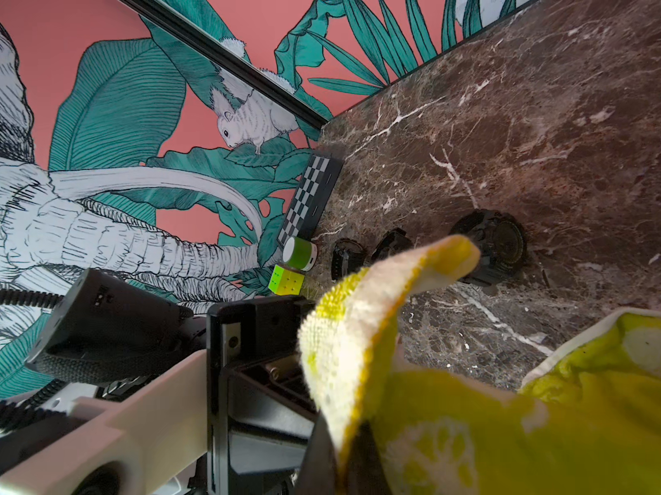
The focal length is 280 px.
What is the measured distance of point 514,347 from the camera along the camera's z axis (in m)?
0.247

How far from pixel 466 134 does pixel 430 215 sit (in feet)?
0.356

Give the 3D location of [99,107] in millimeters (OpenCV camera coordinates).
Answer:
(-488, -277, 607)

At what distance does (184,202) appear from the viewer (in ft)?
2.301

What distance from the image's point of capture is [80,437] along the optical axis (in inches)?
3.71

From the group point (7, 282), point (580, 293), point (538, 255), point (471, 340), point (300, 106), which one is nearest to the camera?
point (580, 293)

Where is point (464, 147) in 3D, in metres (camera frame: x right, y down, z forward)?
(0.176, -0.122, 0.362)

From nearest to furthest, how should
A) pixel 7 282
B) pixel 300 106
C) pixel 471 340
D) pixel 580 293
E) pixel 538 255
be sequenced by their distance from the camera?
pixel 580 293 < pixel 538 255 < pixel 471 340 < pixel 7 282 < pixel 300 106

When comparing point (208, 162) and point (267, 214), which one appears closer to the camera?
point (208, 162)

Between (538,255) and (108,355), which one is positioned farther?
(538,255)

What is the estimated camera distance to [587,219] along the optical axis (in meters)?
0.231

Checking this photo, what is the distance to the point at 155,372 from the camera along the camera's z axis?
173mm

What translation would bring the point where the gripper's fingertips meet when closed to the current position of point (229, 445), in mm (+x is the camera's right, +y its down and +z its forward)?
(-51, 36, 39)

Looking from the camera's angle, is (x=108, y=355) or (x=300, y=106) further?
(x=300, y=106)

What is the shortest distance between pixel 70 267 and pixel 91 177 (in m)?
0.185

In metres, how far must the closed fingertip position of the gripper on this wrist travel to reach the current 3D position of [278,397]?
0.042

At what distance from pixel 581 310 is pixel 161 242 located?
2.535 ft

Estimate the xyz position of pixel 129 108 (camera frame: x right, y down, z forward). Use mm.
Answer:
(-444, -287, 633)

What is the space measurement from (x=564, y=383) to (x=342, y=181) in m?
0.494

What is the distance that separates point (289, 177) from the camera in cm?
82.9

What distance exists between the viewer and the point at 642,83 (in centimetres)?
22.8

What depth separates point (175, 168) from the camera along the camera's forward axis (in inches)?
27.02

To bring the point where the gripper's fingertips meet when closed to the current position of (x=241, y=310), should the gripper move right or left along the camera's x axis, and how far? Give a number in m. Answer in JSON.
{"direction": "left", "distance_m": 0.053}

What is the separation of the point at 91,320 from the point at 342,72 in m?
0.637

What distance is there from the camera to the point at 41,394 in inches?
5.56

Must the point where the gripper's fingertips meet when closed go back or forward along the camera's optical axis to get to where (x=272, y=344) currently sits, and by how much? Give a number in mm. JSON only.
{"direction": "forward", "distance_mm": 69}

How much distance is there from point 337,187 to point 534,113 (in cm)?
38.7
